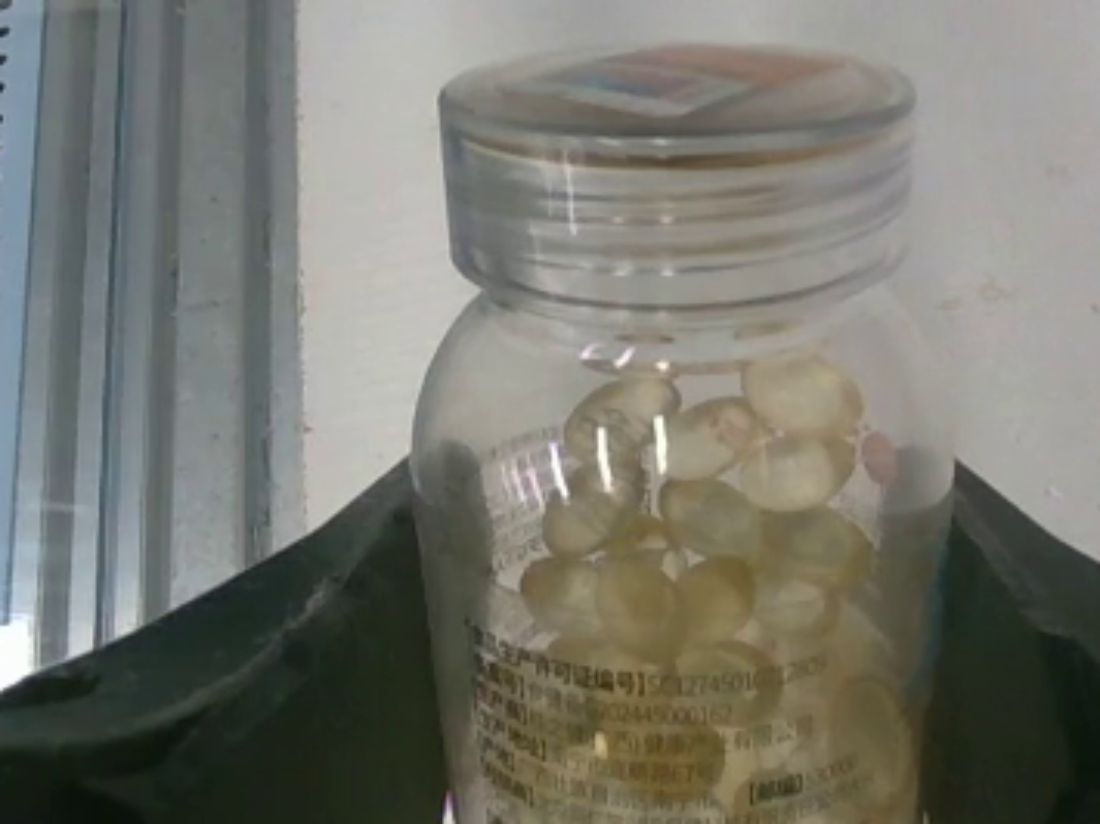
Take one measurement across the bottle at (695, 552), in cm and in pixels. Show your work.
True size ≈ 4.7 cm
Edge pixels: (422, 552), (940, 552)
Size in the image = 940 − 422 = 518 px
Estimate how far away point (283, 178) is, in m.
0.380
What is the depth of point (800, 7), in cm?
37.5
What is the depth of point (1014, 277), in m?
0.340
